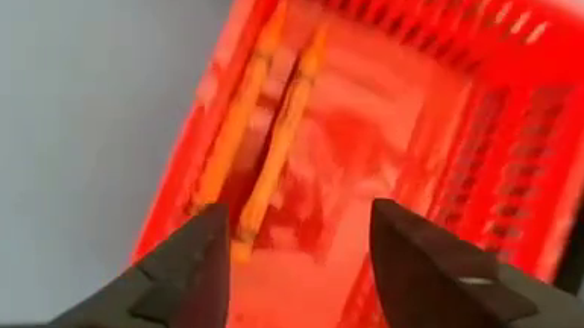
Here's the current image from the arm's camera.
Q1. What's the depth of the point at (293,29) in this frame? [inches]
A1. About 7.3 inches.

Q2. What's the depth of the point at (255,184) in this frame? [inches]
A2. About 7.2 inches.

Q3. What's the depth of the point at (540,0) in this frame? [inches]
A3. About 5.9 inches.

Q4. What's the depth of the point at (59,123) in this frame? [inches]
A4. About 6.6 inches.

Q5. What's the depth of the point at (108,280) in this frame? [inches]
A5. About 6.8 inches.

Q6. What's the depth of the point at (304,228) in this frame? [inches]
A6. About 7.5 inches.

